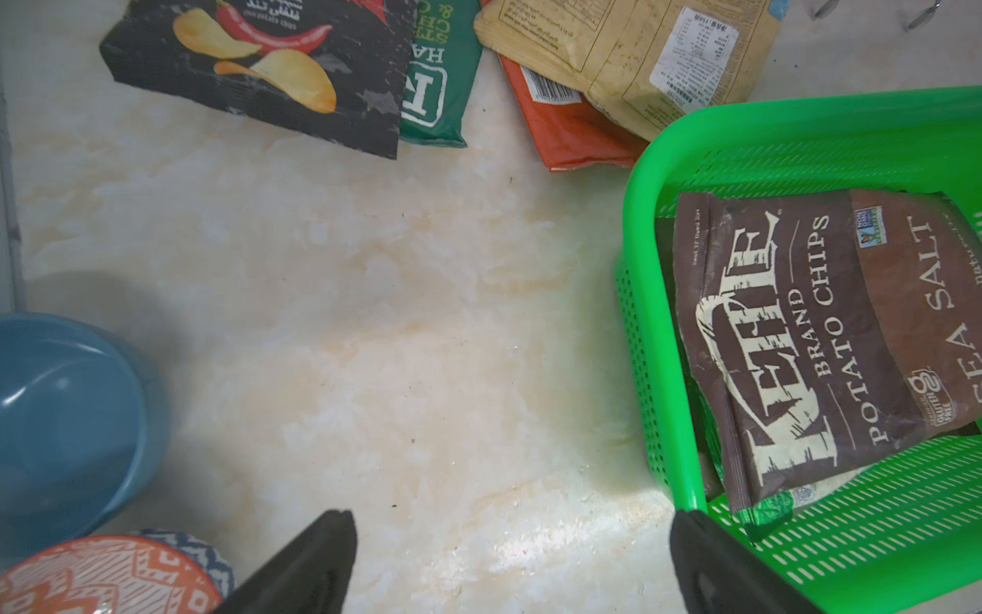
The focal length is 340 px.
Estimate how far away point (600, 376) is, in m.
0.261
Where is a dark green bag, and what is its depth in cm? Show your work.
Pixel: (448, 47)
Endpoints: (409, 65), (474, 76)
Size in the image = √((474 − 409)² + (76 − 65)²) = 66 px
True size ≈ 4.7 cm
Distance from the camera = focal length × true size ÷ size in the image = 340 × 4.7 ÷ 66 = 24.2 cm
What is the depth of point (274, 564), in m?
0.071
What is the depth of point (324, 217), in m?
0.238
